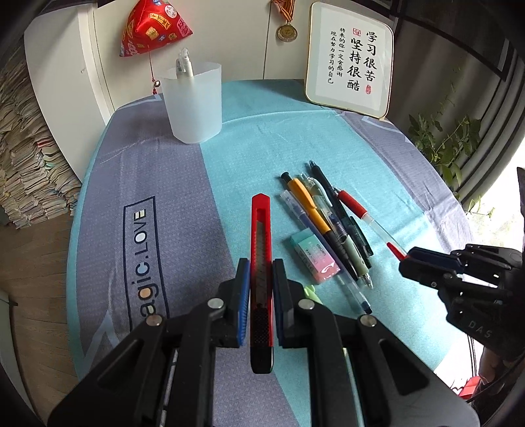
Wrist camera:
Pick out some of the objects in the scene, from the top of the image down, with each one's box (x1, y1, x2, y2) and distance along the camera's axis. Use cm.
1. white plastic cup: [159, 62, 222, 144]; 20.1 cm
2. black pen: [309, 160, 373, 268]; 18.7 cm
3. clear blue pen: [280, 190, 372, 314]; 19.8 cm

